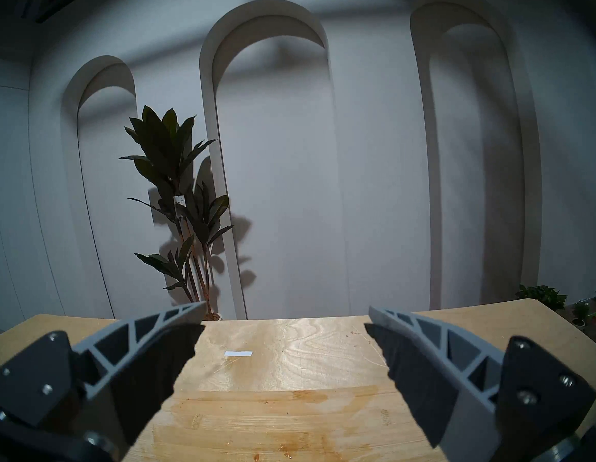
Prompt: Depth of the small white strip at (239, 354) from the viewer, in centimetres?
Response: 36.7

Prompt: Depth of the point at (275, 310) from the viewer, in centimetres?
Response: 185.5

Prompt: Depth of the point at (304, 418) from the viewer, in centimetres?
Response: 22.6

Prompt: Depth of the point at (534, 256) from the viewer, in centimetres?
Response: 148.0

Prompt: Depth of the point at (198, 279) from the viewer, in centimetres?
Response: 164.6

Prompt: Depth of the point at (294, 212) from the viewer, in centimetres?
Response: 172.8

